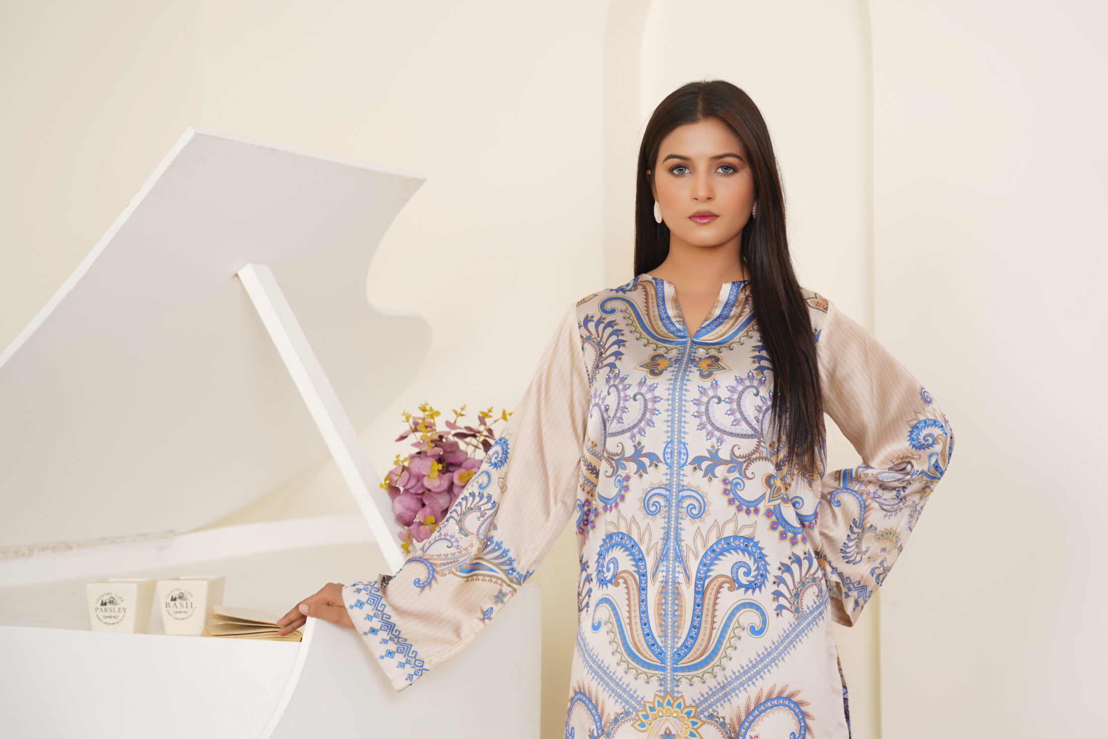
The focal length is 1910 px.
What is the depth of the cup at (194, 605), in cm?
251.1
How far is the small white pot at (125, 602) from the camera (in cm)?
247.4
